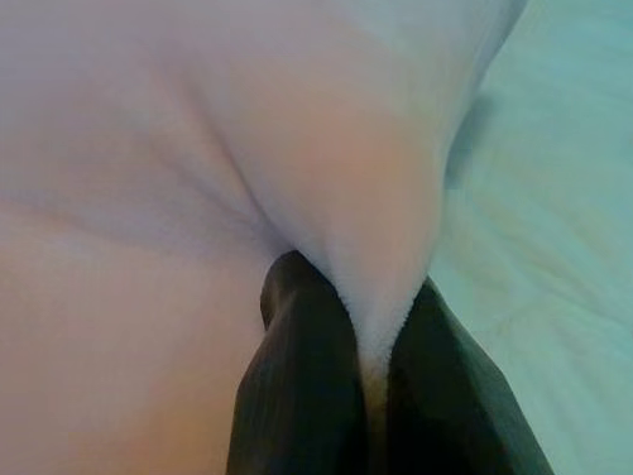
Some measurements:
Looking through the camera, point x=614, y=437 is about 0.19 m away.
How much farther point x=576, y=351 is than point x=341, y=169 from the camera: 0.14 m.
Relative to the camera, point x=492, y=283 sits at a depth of 0.24 m.
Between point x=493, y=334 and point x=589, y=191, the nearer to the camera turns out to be point x=493, y=334.
